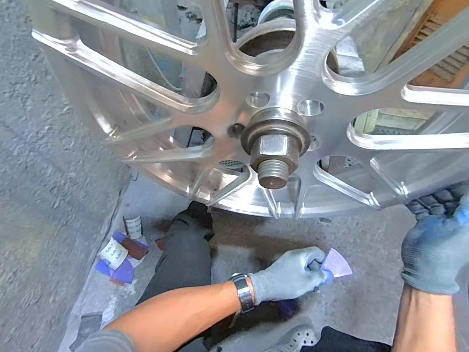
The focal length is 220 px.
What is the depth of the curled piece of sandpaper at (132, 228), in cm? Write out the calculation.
Opposite edges: (135, 217), (135, 239)
Actual span ≈ 9.2 cm
Span in pixels = 239 - 217 = 22 px
Distance from the camera = focal length × actual span / span in pixels = 220 × 9.2 / 22 = 92.0 cm
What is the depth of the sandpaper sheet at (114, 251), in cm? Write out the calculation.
Opposite edges: (104, 247), (122, 262)
Actual span ≈ 9.1 cm
Span in pixels = √((122 - 104)² + (262 - 247)²) = 23 px
Distance from the camera = focal length × actual span / span in pixels = 220 × 9.1 / 23 = 87.0 cm
